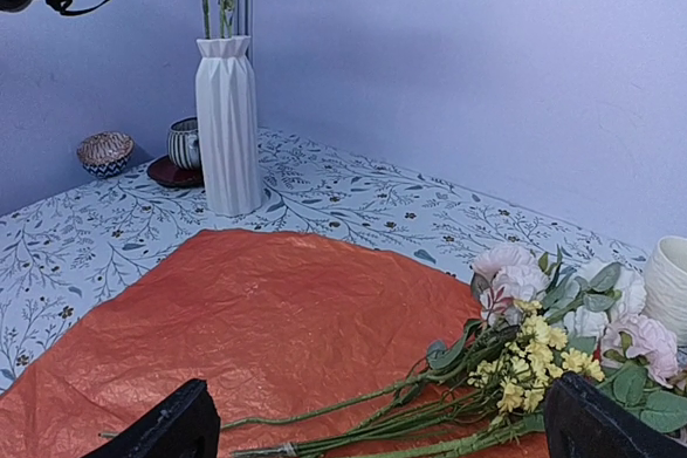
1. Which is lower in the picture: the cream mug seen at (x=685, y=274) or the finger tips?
the finger tips
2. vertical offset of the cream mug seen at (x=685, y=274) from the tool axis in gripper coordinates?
10.4 centimeters down
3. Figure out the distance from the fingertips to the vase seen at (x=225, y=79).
44.8 centimeters
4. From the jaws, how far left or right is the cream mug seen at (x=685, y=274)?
29.6 centimeters right
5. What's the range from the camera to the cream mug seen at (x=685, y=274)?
29.8 centimeters
